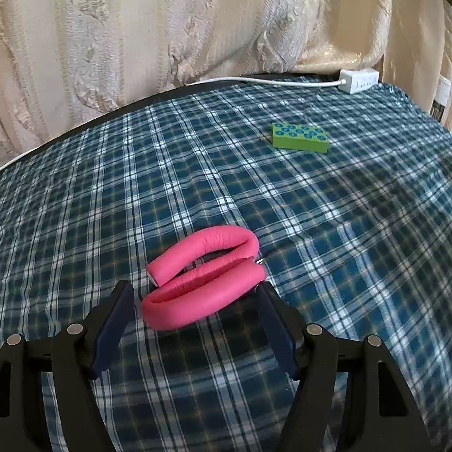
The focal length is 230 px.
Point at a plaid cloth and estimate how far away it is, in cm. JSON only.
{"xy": [371, 240], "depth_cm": 13.0}
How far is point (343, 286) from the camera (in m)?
0.117
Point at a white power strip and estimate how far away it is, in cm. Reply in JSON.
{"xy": [359, 80], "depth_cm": 27.6}
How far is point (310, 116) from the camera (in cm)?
24.5
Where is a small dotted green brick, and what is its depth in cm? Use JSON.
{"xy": [286, 136], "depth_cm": 19.8}
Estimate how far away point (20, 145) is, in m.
0.332
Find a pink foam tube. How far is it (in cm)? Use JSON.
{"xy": [205, 289], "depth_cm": 11.2}
